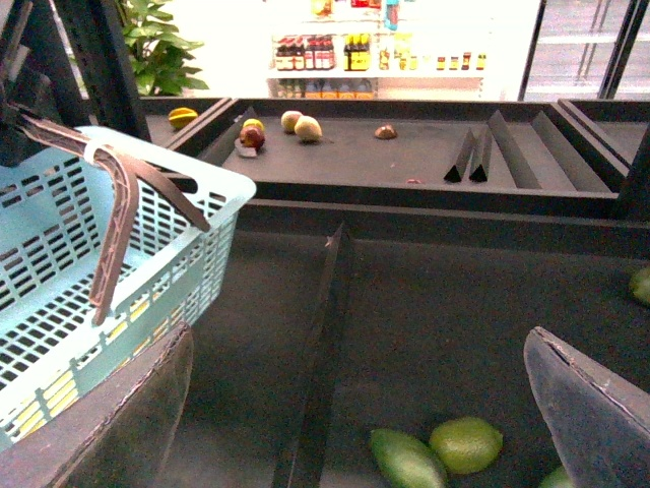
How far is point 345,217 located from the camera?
2.665 feet

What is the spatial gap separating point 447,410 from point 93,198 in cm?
56.6

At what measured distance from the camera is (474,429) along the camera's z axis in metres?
0.453

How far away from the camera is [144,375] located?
7.7 cm

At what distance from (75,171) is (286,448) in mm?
456

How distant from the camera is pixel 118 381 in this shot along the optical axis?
75mm

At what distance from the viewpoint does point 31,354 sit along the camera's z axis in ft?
1.609

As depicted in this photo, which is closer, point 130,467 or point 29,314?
point 130,467

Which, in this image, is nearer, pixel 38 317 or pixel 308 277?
pixel 38 317

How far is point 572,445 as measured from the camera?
0.270 ft

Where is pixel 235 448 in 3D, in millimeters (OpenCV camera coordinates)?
(-109, 240, 484)

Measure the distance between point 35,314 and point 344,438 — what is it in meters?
0.429

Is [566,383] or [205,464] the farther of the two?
[205,464]

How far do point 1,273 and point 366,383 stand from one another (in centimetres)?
48.7

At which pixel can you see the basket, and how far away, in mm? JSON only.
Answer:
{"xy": [184, 245], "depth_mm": 377}

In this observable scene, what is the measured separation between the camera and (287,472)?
16.18 inches

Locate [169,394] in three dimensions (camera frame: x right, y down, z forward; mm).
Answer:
(-33, 31, 85)

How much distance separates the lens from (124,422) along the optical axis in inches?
2.78
